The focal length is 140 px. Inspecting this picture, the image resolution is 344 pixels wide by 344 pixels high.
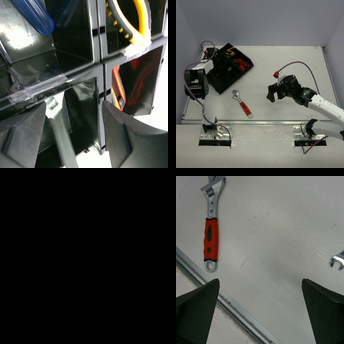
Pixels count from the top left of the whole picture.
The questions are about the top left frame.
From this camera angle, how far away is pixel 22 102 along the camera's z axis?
10.0 cm

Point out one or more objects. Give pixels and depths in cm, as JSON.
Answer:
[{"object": "blurred silver shaft", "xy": [66, 147], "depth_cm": 20.6}, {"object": "blue screwdriver handle", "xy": [34, 15], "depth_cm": 14.3}]

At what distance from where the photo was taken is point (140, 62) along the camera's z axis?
0.232 meters

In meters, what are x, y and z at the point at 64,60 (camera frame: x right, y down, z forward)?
(-0.021, -0.025, 0.149)

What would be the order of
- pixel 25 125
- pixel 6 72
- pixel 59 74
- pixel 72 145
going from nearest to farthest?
pixel 25 125 < pixel 59 74 < pixel 6 72 < pixel 72 145

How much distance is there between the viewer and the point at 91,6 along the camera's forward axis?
11.4 cm

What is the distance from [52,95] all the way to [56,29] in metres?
0.087

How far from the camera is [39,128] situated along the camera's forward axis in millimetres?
124

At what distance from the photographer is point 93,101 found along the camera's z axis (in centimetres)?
15.8

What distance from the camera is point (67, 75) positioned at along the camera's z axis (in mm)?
121

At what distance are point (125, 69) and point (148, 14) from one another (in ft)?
0.365

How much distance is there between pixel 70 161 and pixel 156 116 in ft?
1.266

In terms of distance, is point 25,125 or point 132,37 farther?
point 132,37

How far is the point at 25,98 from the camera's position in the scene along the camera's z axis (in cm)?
10.0

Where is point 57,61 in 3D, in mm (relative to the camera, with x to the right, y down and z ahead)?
(-28, -24, 148)

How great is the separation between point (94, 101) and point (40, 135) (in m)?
0.065

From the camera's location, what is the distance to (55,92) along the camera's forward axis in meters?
0.114

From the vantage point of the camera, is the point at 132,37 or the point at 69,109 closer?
the point at 132,37
